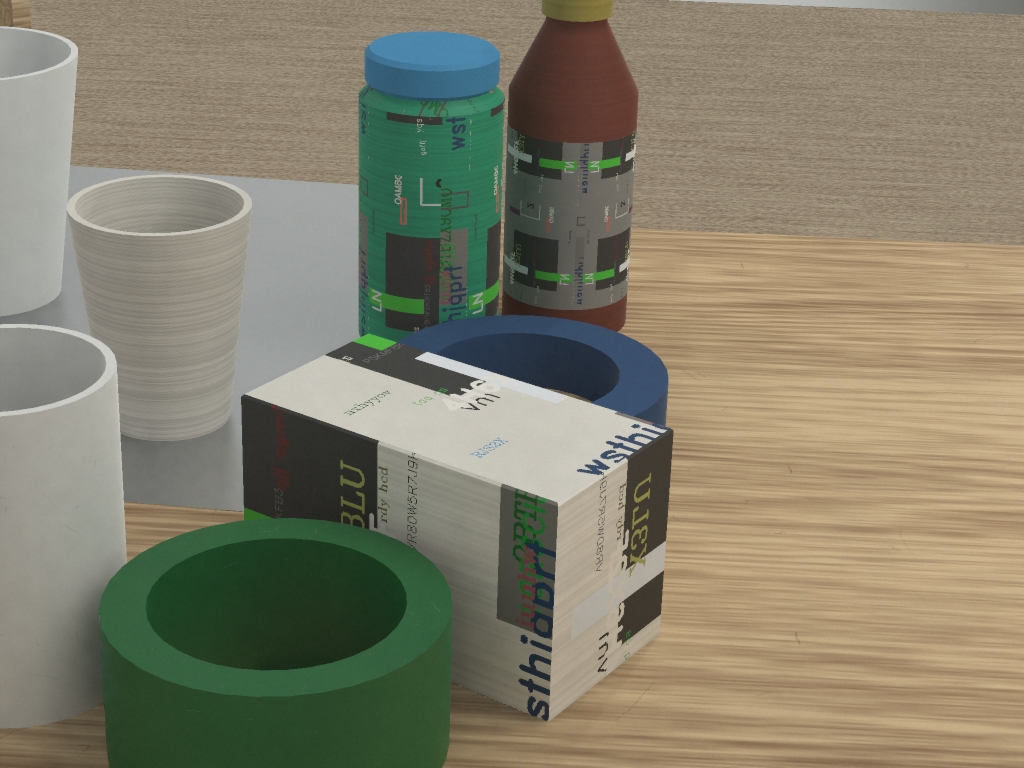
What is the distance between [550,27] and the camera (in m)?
0.880

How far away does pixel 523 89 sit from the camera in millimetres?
885

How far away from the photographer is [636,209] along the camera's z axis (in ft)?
12.686

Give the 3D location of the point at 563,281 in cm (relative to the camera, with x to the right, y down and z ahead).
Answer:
(2.2, -4.4, 90.6)

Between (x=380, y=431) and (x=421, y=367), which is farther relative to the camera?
(x=421, y=367)

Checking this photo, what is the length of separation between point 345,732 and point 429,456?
98 millimetres

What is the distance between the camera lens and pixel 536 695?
2.114 feet

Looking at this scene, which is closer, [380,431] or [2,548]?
[2,548]

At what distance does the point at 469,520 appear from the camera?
63.7 centimetres

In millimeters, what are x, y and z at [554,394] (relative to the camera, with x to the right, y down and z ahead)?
(14, 3, 684)

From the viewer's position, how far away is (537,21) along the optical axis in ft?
16.674

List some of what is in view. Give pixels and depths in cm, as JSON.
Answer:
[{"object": "bottle", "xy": [570, 171], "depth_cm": 88.6}, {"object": "jar", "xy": [429, 182], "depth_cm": 84.8}]

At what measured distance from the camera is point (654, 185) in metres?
3.994

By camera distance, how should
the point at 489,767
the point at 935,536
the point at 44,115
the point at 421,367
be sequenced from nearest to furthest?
the point at 489,767, the point at 421,367, the point at 935,536, the point at 44,115

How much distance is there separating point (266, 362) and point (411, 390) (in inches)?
8.51

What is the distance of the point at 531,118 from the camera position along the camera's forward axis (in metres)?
0.883

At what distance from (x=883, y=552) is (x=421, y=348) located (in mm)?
208

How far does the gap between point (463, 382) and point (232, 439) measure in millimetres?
160
